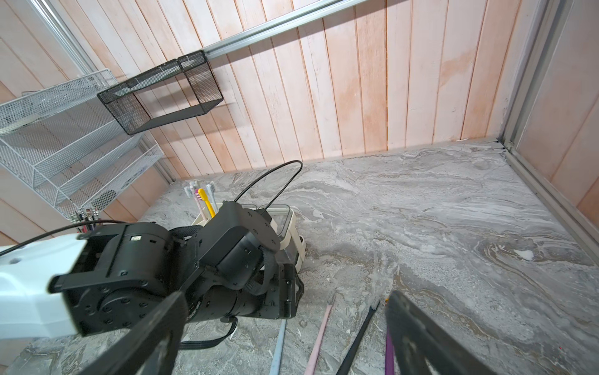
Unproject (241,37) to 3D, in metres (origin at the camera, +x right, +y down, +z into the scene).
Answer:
(-0.122, -0.362, 0.553)

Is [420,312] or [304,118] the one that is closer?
[420,312]

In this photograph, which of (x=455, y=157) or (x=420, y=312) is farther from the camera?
(x=455, y=157)

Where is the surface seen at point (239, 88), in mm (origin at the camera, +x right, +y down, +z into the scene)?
(-153, -286, 664)

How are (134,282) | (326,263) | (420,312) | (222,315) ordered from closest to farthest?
(420,312) < (134,282) < (222,315) < (326,263)

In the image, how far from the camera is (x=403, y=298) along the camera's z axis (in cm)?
8.4

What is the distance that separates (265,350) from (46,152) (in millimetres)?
752

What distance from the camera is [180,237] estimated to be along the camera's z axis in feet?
0.742

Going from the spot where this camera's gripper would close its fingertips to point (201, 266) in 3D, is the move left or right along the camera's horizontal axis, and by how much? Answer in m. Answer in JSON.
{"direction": "left", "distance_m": 0.078}

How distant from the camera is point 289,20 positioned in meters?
0.507

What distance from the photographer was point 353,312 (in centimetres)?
35.3

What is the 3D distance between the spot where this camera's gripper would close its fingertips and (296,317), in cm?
32.7

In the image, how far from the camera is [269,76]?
24.37 inches

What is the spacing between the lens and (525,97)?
1.525 ft

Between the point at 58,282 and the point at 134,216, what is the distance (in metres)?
0.791

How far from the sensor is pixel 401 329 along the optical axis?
84 millimetres

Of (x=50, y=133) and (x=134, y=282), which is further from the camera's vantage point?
(x=50, y=133)

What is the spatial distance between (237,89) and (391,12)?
0.447m

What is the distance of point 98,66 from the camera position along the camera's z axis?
0.735 m

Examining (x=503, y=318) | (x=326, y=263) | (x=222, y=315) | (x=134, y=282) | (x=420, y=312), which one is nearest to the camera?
(x=420, y=312)

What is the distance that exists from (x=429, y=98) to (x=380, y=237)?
1.229ft

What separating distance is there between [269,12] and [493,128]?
639 millimetres

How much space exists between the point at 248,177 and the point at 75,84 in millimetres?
556

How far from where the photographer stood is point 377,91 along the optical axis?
567 millimetres

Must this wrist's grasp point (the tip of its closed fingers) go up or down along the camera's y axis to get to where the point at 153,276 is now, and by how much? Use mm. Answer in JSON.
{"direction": "down", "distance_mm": 19}

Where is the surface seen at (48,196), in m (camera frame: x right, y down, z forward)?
(-0.645, 0.030, 0.563)

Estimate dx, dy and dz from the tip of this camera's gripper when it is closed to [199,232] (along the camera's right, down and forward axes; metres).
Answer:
(-0.091, -0.004, 0.122)
